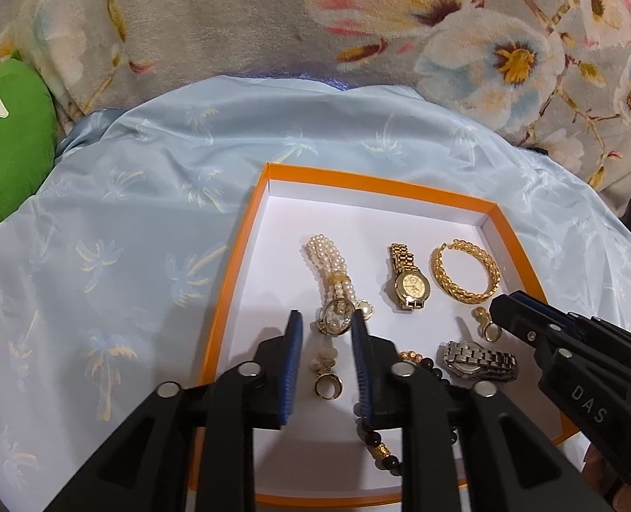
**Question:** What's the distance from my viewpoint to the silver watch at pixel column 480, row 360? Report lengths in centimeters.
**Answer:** 12.7 cm

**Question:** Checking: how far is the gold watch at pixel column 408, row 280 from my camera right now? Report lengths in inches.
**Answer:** 6.4 in

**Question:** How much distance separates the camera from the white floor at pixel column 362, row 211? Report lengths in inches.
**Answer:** 8.5 in

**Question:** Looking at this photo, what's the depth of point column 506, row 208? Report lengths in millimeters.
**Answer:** 229 mm

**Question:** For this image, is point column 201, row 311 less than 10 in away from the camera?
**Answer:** yes

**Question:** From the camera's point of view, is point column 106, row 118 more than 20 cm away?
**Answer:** yes

